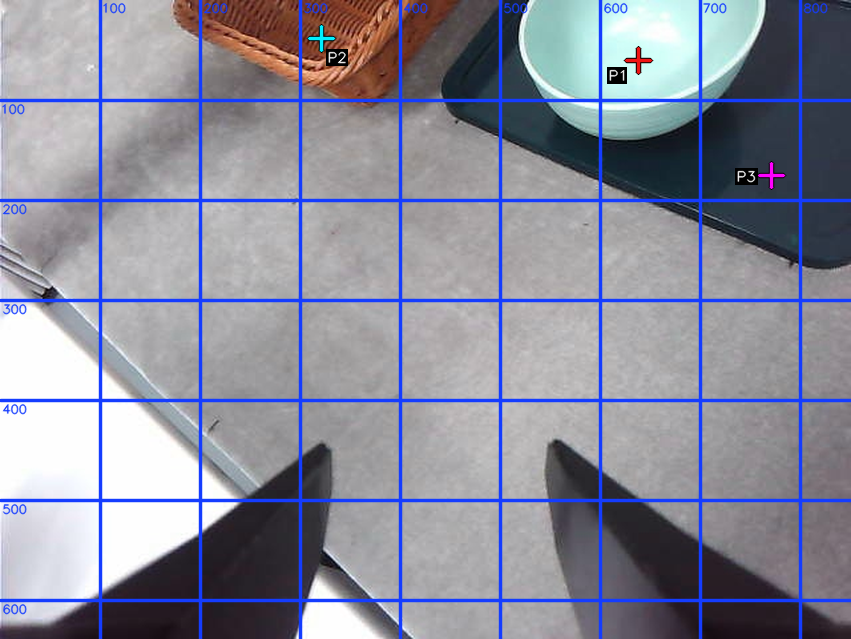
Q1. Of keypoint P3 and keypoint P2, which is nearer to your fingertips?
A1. keypoint P3

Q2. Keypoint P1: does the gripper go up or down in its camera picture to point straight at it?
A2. up

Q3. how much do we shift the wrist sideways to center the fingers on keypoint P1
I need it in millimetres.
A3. right by 122 millimetres

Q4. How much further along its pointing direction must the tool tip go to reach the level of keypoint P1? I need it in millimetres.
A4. 291 millimetres

